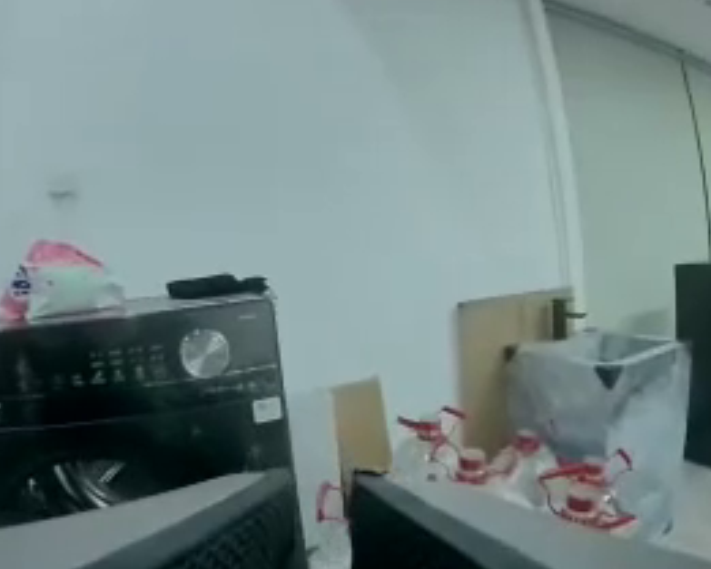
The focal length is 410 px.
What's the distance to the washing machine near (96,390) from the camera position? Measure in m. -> 0.489 m.
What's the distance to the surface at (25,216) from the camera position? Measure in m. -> 1.105 m.
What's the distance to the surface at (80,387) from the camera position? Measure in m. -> 0.481 m.
